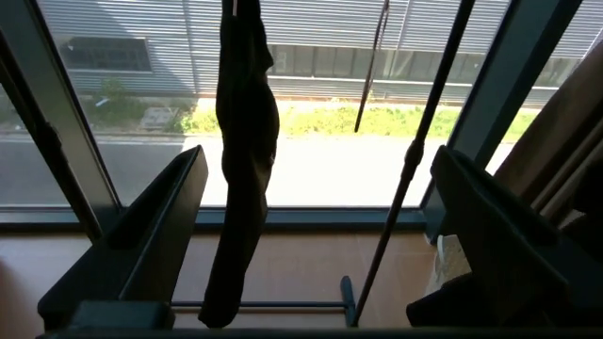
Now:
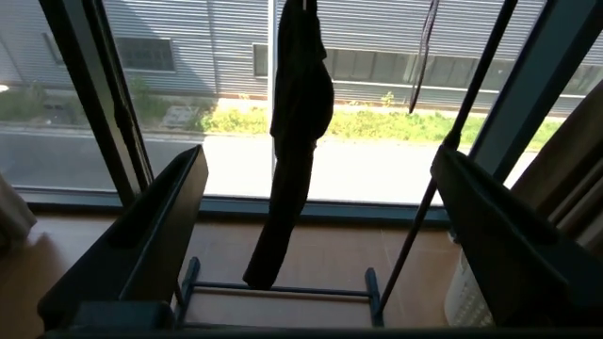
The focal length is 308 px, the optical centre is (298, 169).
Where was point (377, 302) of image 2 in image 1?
[352, 312]
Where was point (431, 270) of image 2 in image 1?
[408, 273]
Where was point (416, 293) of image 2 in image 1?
[392, 299]
